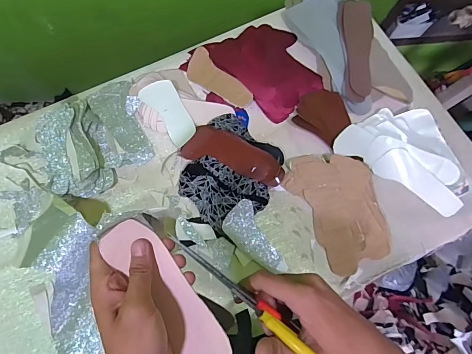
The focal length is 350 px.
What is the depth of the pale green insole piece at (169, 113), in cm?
72.9
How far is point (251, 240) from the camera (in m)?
0.651
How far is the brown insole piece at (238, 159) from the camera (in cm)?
68.6
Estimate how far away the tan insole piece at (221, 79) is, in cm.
76.6
